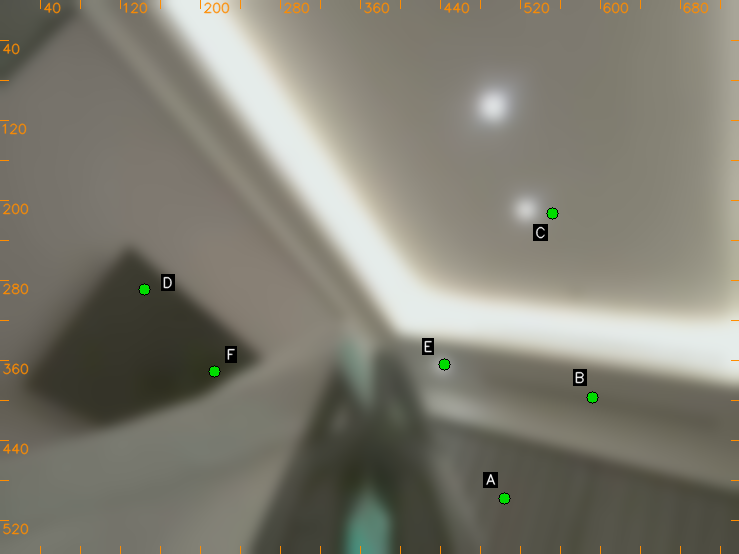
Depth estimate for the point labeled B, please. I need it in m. 3.21 metres, roughly.
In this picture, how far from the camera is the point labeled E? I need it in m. That's 3.74 metres.
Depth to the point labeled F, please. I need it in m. 2.68 metres, roughly.
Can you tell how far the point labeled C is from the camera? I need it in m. 2.29 metres from the camera.
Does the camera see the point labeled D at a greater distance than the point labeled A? no
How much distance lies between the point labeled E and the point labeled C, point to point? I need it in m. The distance is about 1.74 metres.
